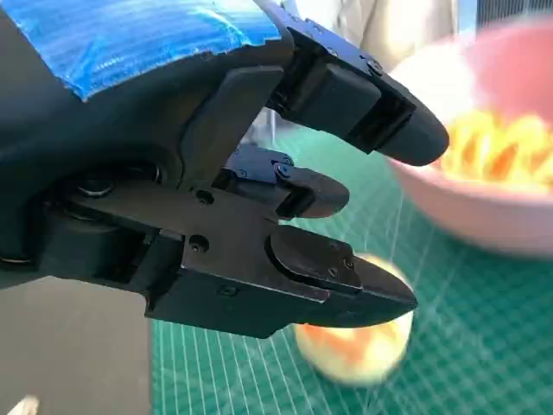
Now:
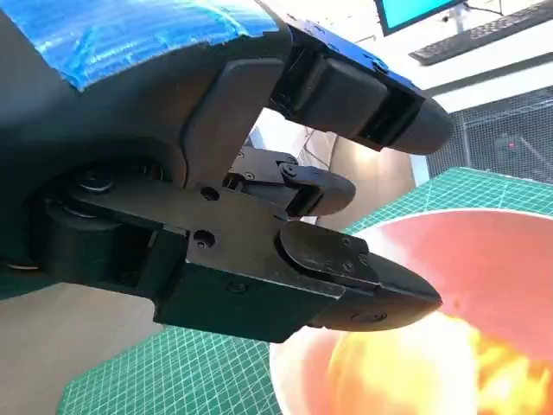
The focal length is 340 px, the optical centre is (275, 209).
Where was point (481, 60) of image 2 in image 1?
out of view
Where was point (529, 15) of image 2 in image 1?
out of view
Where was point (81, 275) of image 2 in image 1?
on the gripper
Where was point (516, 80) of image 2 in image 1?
out of view
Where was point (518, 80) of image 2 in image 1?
out of view
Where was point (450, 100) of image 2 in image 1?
out of view
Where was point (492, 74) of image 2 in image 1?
out of view
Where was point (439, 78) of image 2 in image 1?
out of view
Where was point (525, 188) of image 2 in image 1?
out of view
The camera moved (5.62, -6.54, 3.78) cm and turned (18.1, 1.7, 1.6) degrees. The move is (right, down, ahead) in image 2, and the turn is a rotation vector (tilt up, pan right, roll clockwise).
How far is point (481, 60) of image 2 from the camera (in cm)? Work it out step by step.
In image 1: out of view, so can't triangulate
Estimated depth ≈ 81.4 cm
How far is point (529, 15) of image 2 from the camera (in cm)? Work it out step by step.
In image 1: out of view, so can't triangulate
Estimated depth ≈ 82.1 cm
